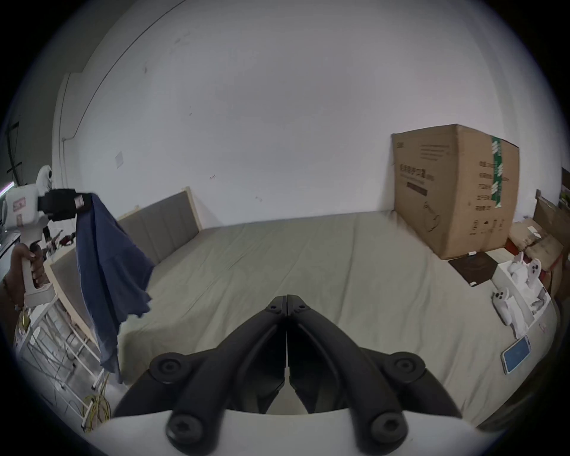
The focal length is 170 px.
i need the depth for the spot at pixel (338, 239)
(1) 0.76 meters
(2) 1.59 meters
1
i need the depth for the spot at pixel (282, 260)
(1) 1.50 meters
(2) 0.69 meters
2
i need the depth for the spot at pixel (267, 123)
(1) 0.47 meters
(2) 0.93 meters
2
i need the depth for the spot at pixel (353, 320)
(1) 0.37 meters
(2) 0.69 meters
1
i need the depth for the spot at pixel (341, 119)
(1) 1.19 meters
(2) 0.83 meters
2
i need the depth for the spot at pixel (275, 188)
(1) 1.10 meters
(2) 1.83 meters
1
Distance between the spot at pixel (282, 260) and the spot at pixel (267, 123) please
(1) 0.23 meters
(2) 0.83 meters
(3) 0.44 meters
2
